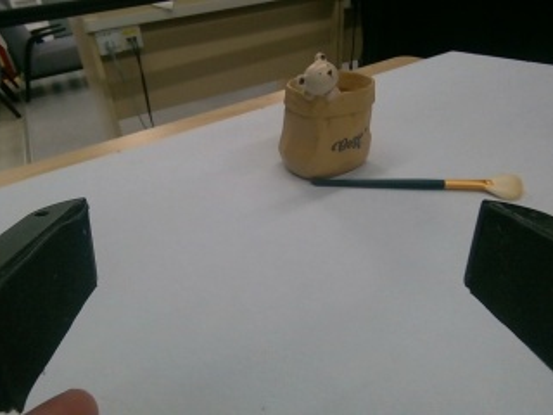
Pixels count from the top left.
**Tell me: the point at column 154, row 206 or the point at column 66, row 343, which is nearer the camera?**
The point at column 66, row 343.

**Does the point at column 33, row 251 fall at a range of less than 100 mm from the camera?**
Yep.

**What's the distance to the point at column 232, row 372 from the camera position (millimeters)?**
192 mm.

